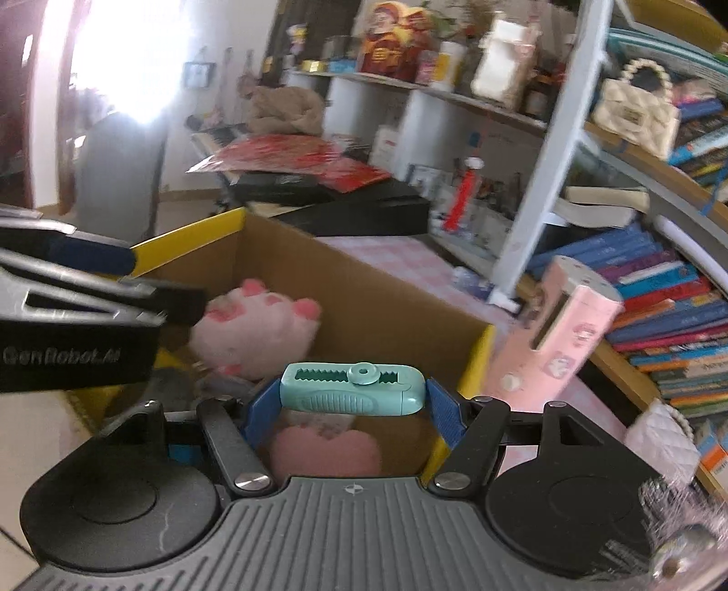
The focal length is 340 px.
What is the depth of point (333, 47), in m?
0.909
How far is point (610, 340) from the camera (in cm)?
43.0
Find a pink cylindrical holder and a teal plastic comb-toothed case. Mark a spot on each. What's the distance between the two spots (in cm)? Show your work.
Pink cylindrical holder: at (560, 332), depth ~ 25.9 cm
Teal plastic comb-toothed case: at (351, 391), depth ~ 13.5 cm
Gap in the image plane ~ 18.4 cm
Depth gap = 25.9 - 13.5 = 12.4 cm
Straight-line distance = sqrt(gap in the image plane**2 + depth gap**2) = sqrt(18.4**2 + 12.4**2) = 22.2 cm
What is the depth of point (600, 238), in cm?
43.5
